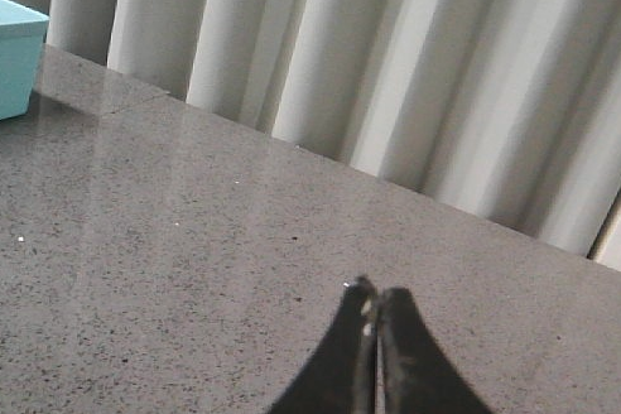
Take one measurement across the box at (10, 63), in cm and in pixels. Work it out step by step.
Physical size: about 11.3 cm
Opposite edges: (10, 1), (10, 116)
Size in the image = 116 - 1 = 115 px
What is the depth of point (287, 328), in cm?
45.4
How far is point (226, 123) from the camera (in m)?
0.778
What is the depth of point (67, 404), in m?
0.340
